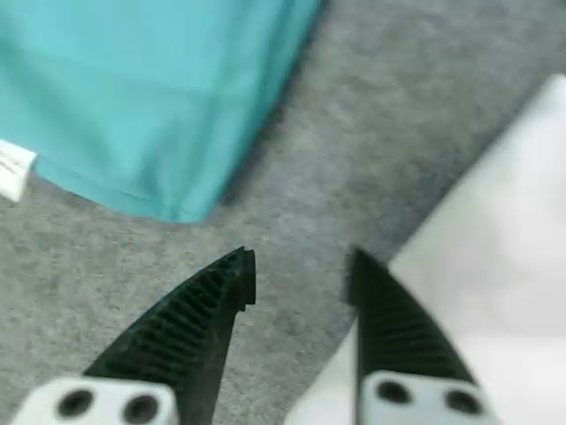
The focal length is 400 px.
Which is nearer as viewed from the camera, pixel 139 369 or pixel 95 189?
pixel 139 369

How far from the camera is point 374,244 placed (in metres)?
0.169

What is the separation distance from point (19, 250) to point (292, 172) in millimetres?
126

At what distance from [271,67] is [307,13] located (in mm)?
20

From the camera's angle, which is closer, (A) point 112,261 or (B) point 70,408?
(B) point 70,408

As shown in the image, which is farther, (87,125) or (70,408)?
(87,125)

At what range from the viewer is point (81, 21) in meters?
0.135

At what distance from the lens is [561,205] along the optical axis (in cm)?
14.4

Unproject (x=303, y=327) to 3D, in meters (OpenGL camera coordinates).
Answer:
(0.013, -0.057, -0.191)

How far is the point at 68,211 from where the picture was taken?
16.8 centimetres

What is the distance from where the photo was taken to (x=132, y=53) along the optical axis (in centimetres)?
13.8

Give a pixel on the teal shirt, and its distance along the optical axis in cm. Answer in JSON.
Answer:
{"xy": [151, 98], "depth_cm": 14.5}

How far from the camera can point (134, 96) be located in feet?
0.475

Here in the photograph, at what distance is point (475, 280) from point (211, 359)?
114mm

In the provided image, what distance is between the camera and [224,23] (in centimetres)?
13.3

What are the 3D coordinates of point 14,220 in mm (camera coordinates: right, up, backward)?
(-111, -5, -171)

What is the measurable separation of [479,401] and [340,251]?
10.0 cm

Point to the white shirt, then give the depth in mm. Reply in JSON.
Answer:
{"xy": [495, 293], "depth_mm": 161}

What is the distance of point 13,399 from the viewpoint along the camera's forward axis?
0.725ft
